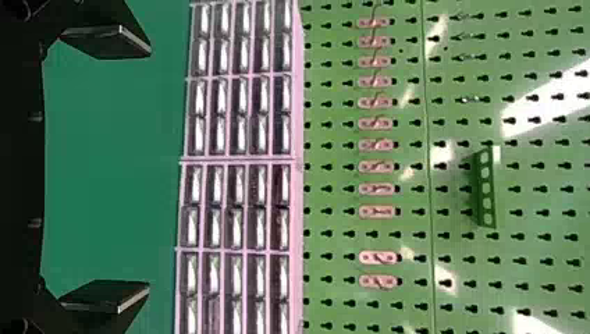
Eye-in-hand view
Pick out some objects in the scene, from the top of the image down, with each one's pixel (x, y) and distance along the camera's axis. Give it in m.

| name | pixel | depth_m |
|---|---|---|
| green metal bracket | [486, 160] | 0.617 |
| green pegboard | [480, 227] | 0.631 |
| pink drawer organizer | [238, 249] | 0.536 |
| pink pegboard hook | [366, 256] | 0.655 |

